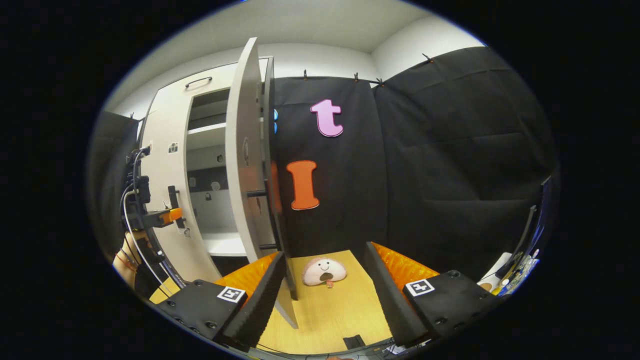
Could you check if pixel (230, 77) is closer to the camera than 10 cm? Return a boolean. False
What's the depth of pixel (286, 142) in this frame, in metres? About 0.486 m
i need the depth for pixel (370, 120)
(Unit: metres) About 0.599 m
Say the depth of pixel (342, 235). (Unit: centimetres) About 56.5 cm
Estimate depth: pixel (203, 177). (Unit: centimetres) About 35.0 cm
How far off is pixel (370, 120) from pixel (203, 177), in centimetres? About 64.2 cm
